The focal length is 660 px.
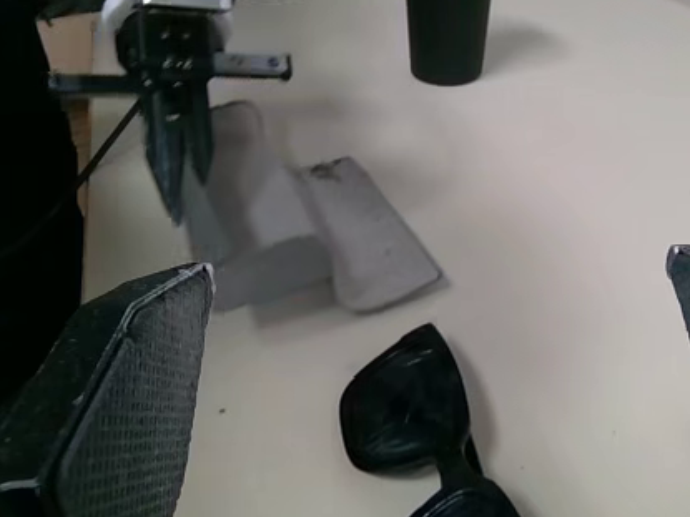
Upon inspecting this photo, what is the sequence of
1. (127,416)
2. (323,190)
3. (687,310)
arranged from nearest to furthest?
(127,416)
(687,310)
(323,190)

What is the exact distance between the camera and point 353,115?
475 millimetres

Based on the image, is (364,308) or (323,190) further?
(323,190)

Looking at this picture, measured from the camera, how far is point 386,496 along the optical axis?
241 millimetres

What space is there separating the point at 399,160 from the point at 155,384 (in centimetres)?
35.8

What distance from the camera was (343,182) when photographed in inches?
15.90

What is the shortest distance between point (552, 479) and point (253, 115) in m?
0.23

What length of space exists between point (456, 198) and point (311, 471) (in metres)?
0.19

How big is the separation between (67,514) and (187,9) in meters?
0.27

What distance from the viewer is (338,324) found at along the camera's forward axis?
1.013 ft

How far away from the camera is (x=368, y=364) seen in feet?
0.89

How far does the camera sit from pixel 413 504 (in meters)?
0.24

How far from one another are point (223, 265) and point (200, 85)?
8.8cm

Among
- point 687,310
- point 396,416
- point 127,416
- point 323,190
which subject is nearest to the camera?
point 127,416

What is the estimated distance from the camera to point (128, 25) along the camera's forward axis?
29.6 cm

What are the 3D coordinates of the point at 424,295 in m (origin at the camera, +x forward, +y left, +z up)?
(0.320, -0.040, -0.018)

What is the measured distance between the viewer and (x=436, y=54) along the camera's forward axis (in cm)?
49.6

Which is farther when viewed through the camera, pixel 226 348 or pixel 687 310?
pixel 226 348

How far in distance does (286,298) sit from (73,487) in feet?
0.86

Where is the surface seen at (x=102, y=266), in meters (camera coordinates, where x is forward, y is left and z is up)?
(0.353, 0.128, -0.004)

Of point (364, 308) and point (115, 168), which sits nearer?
point (364, 308)

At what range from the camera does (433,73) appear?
507 millimetres

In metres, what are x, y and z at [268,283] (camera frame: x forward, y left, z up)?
(0.305, 0.034, -0.011)
